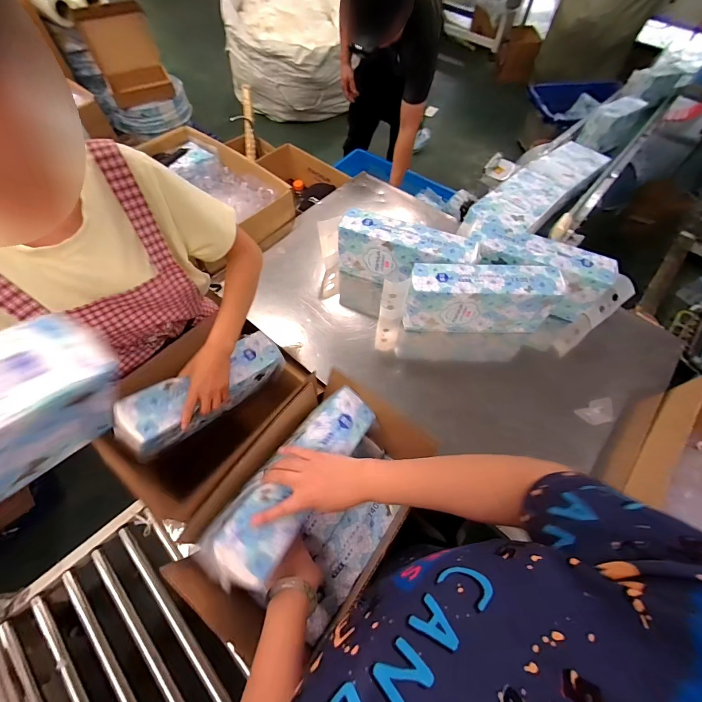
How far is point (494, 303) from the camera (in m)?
0.804
